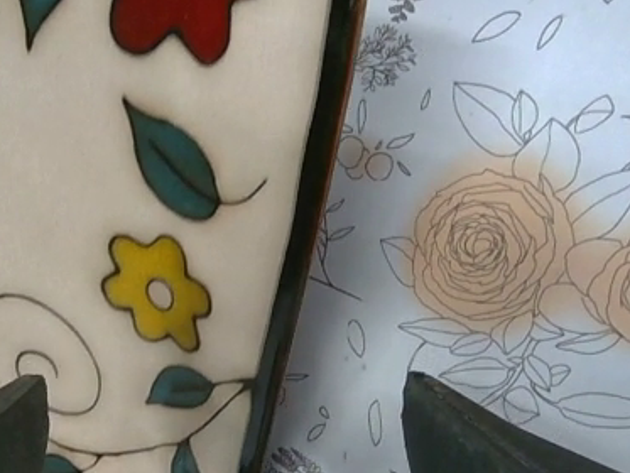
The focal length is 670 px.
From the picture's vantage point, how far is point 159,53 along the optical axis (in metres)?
0.141

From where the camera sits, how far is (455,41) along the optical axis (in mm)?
190

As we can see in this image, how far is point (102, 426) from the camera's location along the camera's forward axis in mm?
193

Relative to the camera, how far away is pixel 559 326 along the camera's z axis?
0.170 meters

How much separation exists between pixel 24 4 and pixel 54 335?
0.295 ft

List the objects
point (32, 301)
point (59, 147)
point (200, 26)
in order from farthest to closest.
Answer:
point (32, 301), point (59, 147), point (200, 26)

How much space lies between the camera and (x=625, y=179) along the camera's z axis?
0.548 feet

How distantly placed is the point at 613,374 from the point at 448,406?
63mm

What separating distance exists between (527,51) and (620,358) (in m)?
0.080

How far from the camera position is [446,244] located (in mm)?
185

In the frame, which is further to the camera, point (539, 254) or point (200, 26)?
point (539, 254)

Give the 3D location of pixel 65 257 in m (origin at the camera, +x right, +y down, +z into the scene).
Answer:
(-0.067, 0.006, 0.172)

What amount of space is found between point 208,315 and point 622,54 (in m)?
0.116

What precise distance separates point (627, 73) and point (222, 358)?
0.119 metres

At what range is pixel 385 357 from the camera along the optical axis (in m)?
0.190

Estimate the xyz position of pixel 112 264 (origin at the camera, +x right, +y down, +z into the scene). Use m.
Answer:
(-0.053, 0.007, 0.169)

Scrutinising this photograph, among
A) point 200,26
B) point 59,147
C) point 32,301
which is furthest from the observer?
point 32,301

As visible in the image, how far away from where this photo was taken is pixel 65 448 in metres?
0.201

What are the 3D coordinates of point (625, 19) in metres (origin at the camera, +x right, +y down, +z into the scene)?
(0.072, -0.050, 0.171)

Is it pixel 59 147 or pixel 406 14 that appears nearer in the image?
pixel 59 147

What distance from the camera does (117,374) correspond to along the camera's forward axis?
0.602ft

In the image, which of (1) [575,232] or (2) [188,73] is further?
(1) [575,232]

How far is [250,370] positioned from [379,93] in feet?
0.288
